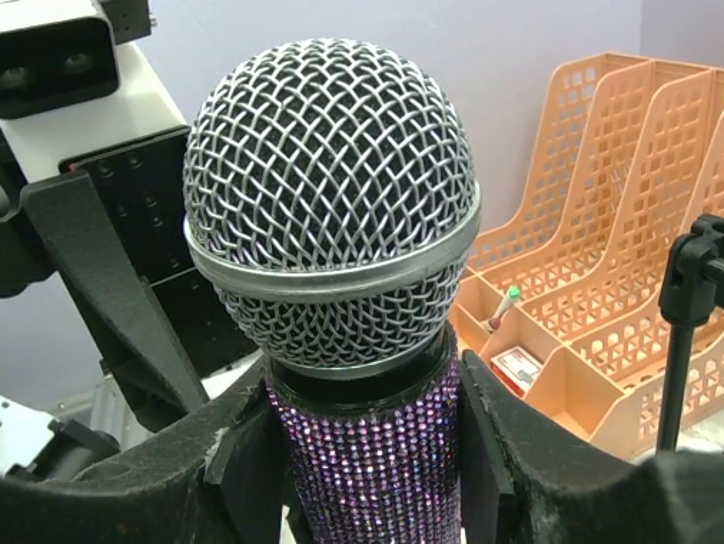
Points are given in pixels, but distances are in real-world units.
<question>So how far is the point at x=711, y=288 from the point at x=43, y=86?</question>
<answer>about 258 millimeters</answer>
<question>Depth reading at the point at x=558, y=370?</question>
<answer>about 522 millimeters</answer>
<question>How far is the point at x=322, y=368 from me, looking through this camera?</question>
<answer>about 94 millimeters</answer>
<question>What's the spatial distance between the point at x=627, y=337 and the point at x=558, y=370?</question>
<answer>about 100 millimeters</answer>
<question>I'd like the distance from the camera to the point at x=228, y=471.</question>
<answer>about 73 millimeters</answer>
